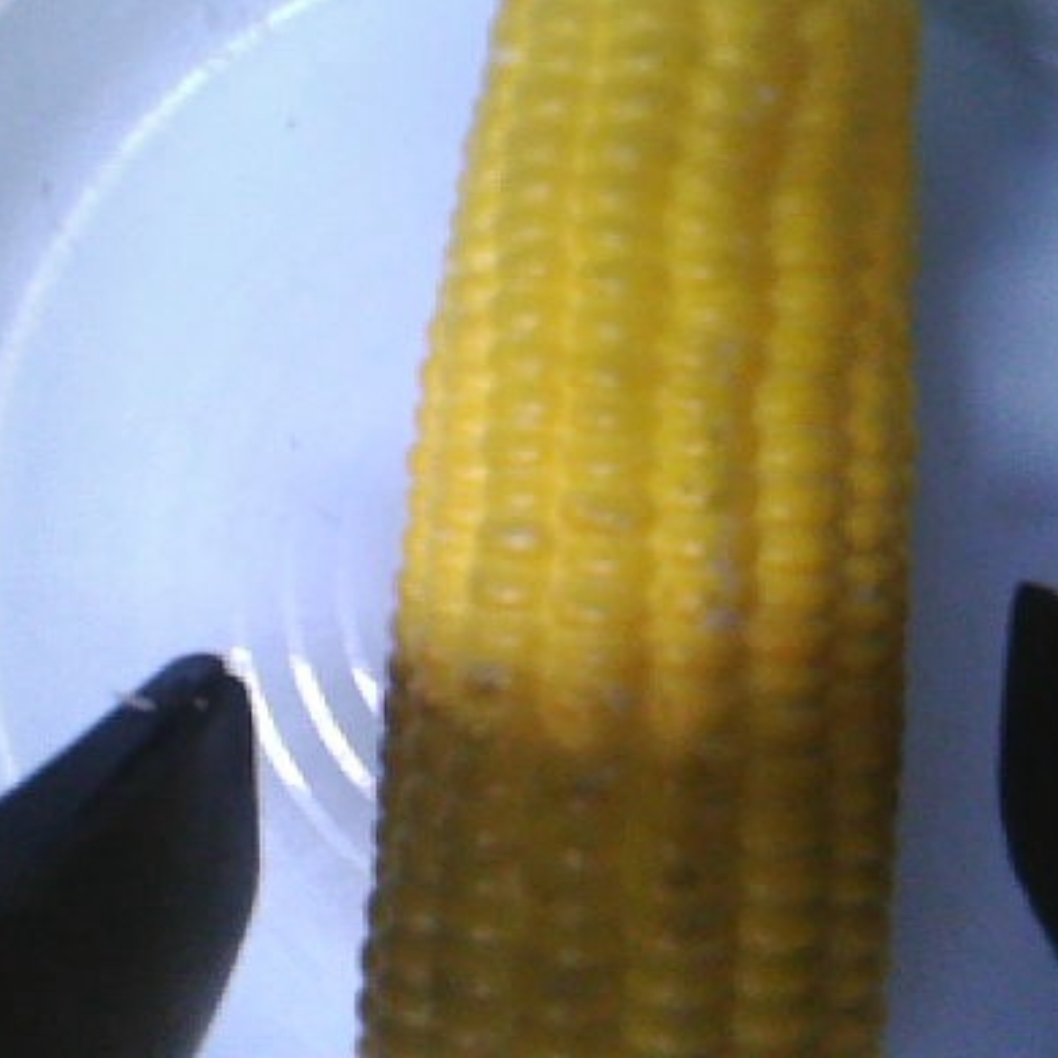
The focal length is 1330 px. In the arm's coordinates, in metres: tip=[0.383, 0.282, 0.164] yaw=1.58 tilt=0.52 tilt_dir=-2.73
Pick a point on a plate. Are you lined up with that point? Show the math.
Plate: at (82, 382)
Spot straight below the gripper: (645, 743)
Gap right in the picture ≈ -0.078 m
Gap up in the picture ≈ 0.038 m
Picture right, in the arm's axes = (cos(yaw), sin(yaw)) = (cos(1.58), sin(1.58)) = (-0.009, 1.000)
Picture up, in the arm's axes = (-sin(yaw), cos(yaw)) = (-1.000, -0.009)
Move = gap right · picture right + gap up · picture up = -0.078 · (-0.009, 1.000) + 0.038 · (-1.000, -0.009) = (-0.037, -0.078) m
Target = tip + move = (0.383, 0.282) + (-0.037, -0.078) = (0.346, 0.204) m
Length of the move = √((-0.037)² + (-0.078)²) = 0.086 m
Lined up (within 0.02 m)? 0.086 ≥ 0.02, so no
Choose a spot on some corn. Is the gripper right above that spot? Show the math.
Corn: at (661, 439)
Spot straight below the gripper: (645, 743)
Gap right in the picture ≈ 0.004 m
Gap up in the picture ≈ 0.025 m
Picture right, in the arm's axes = (cos(yaw), sin(yaw)) = (cos(1.58), sin(1.58)) = (-0.009, 1.000)
Picture up, in the arm's axes = (-sin(yaw), cos(yaw)) = (-1.000, -0.009)
Move = gap right · picture right + gap up · picture up = 0.004 · (-0.009, 1.000) + 0.025 · (-1.000, -0.009) = (-0.025, 0.004) m
Target = tip + move = (0.383, 0.282) + (-0.025, 0.004) = (0.358, 0.286) m
Length of the move = √((-0.025)² + 0.004²) = 0.025 m
Lined up (within 0.02 m)? 0.025 ≥ 0.02, so no
